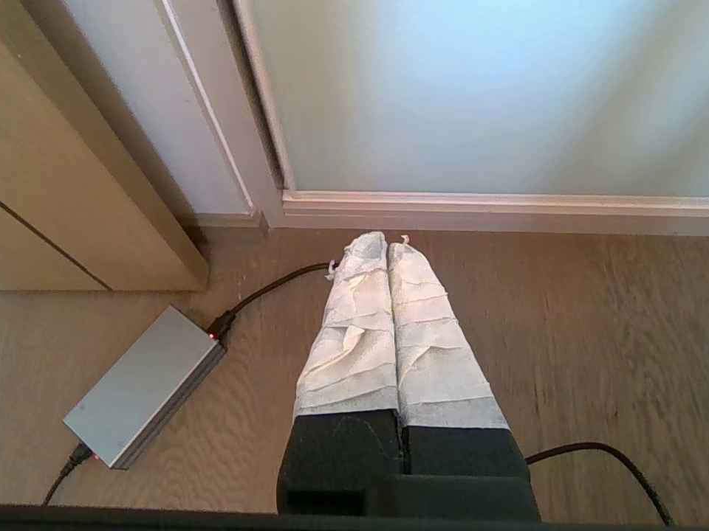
1. Compared with the surface at column 68, row 225, is the flat grey metal box seen at column 143, row 388 closer to the camera? Return a boolean.
false
2. Compared with the surface at column 106, row 22, is the surface at column 153, row 293 closer to the camera? Return a boolean.
false
3. camera to the surface at column 55, row 444 distance pls
26.6 inches
4. Checking: how far is the surface at column 67, row 483 from my camera right now?
25.6 inches
5. what depth is the surface at column 559, row 335 at
28.9 inches
6. How far is the surface at column 467, row 316 from where the picture was taken?
29.5 inches
7. What is the distance between the surface at column 68, row 225 and the flat grey metal box seen at column 143, row 388, measured point to point?
9.7 inches
8. Estimate the real-world distance between the surface at column 67, row 483 and the surface at column 55, row 444.
2.5 inches
